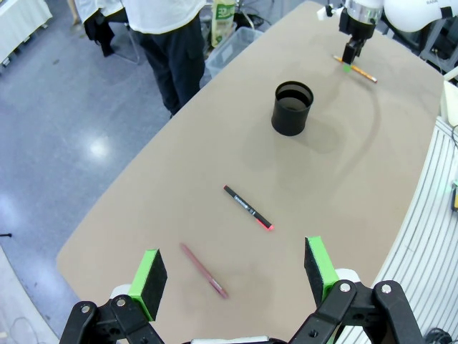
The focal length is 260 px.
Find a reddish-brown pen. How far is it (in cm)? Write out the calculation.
Pixel: (204, 271)
Edges: (180, 243), (226, 298)
Apparent span = √((226 − 180)² + (298 − 243)²) = 72 px
Physical span ≈ 14.3 cm
Distance from the camera = focal length × physical span ÷ apparent span = 260 × 14.3 ÷ 72 = 51.6 cm
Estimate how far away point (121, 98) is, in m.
1.882
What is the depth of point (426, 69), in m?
0.673
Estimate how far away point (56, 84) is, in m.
2.038
